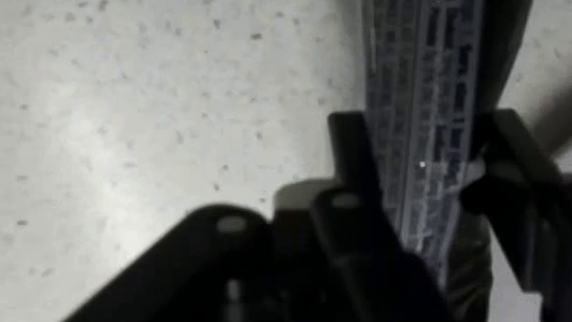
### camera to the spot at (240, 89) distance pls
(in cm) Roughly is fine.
~21 cm

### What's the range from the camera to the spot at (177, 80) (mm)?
~210 mm

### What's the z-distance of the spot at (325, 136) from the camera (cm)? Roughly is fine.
~22 cm

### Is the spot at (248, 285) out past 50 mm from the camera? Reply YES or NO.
YES

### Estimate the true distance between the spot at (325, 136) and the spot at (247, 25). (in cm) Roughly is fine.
~4 cm

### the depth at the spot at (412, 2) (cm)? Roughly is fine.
~14 cm

